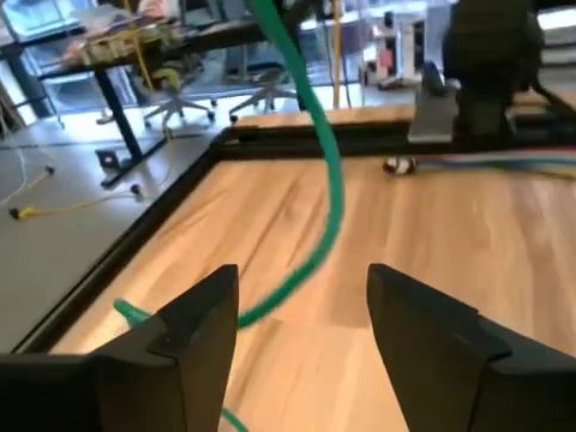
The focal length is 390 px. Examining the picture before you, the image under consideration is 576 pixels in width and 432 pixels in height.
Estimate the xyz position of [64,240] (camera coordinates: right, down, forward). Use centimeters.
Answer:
(-129.6, 14.3, 215.2)

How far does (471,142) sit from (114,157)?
287.9 cm

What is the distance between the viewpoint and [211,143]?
617 mm

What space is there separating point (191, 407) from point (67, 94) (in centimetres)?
495.9

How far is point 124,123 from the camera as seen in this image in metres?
2.79

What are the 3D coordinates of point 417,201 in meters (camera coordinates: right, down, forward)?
(0.137, -0.016, 0.426)

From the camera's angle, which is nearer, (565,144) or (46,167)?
(565,144)

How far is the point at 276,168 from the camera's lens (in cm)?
55.2

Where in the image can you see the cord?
[331, 197]

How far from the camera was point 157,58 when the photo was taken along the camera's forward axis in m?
1.95

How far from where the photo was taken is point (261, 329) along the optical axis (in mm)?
320

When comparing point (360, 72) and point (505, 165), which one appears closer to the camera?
point (505, 165)

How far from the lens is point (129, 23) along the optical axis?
2060 mm

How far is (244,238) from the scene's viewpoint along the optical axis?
1.404ft

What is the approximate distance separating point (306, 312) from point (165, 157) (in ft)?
9.13

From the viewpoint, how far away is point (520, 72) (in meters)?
0.41

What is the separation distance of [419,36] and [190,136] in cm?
191.8

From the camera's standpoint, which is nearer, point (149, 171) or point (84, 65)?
point (84, 65)
